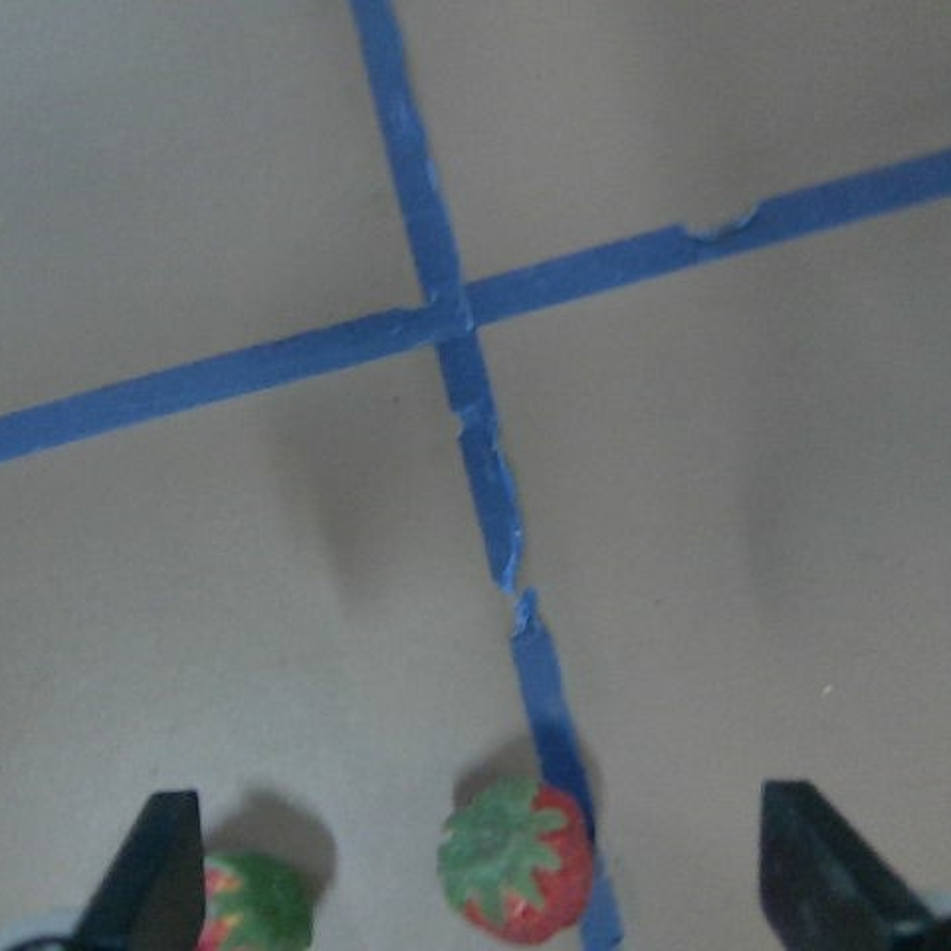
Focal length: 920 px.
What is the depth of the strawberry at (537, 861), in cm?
18.6
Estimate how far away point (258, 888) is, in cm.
19.3
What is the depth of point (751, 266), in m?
0.201
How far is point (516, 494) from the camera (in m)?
0.206
